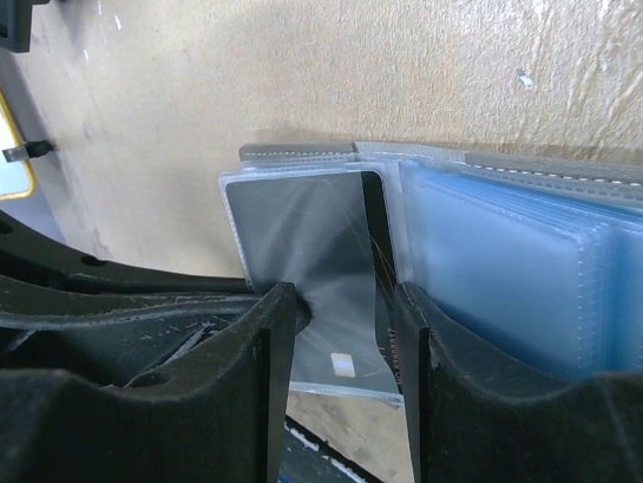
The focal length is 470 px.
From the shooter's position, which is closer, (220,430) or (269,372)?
(220,430)

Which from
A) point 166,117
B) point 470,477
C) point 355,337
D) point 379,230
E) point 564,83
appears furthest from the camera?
point 166,117

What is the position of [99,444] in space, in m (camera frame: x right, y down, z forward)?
(-0.019, 0.018, 0.041)

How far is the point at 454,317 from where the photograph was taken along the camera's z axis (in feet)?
0.40

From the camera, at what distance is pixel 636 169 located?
8.5 centimetres

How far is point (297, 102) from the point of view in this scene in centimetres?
15.7

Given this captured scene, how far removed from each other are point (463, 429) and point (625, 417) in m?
0.03

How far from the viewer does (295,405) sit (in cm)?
26.6

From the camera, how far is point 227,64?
7.10 inches

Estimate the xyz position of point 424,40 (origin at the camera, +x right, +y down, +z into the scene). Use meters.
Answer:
(0.025, -0.048, 0.110)

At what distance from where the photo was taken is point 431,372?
84mm

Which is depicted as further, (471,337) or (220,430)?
(471,337)

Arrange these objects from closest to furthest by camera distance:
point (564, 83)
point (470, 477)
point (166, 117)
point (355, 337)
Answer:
point (470, 477), point (564, 83), point (355, 337), point (166, 117)

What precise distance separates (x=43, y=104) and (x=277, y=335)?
44.3cm

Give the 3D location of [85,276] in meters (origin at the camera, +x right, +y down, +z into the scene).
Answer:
(-0.083, 0.013, 0.168)

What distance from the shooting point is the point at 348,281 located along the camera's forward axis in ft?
0.50

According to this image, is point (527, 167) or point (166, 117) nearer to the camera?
point (527, 167)

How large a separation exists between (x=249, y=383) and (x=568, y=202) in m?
0.07

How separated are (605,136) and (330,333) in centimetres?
10.9

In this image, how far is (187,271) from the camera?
0.32 meters

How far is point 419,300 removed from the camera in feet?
0.40

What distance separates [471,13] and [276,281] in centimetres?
10.5
